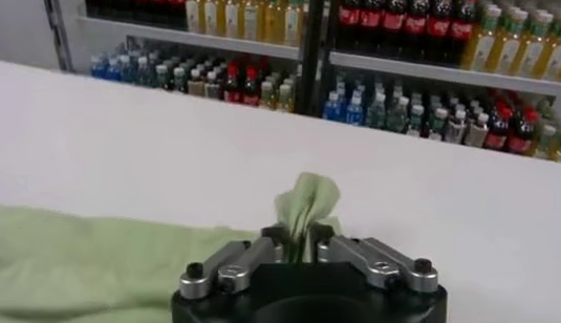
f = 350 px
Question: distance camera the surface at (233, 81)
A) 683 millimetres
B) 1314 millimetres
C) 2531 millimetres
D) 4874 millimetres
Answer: B)

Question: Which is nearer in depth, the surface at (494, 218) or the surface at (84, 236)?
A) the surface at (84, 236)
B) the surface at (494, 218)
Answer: A)

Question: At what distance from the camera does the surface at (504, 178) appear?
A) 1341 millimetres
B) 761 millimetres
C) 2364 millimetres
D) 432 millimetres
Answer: D)

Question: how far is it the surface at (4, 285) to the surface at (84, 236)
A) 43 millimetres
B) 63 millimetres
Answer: B)

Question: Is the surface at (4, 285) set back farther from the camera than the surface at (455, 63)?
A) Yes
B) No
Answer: B)

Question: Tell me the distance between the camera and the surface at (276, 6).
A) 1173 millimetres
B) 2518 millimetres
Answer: A)

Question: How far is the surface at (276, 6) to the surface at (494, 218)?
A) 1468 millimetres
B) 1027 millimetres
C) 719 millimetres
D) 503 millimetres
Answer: B)

